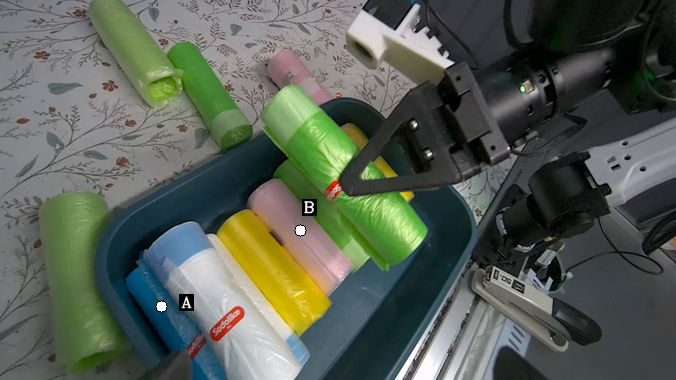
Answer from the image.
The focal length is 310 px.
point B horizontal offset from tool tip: left 40 mm
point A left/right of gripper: left
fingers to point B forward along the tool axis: 202 mm
